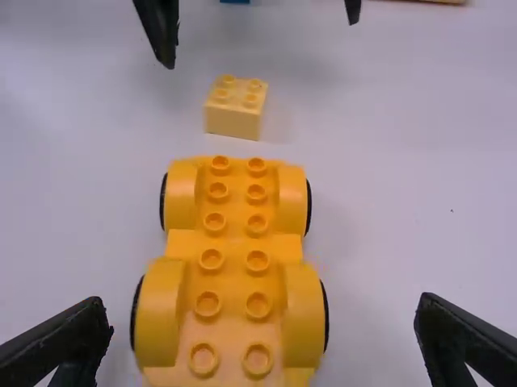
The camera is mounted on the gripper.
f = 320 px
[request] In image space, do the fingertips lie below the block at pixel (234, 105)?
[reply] Yes
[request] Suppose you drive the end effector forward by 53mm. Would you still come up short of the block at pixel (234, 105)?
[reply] Yes
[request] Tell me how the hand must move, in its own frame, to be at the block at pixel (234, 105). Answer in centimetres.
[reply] Left by 1.5cm; up by 4.2cm; forward by 11.2cm
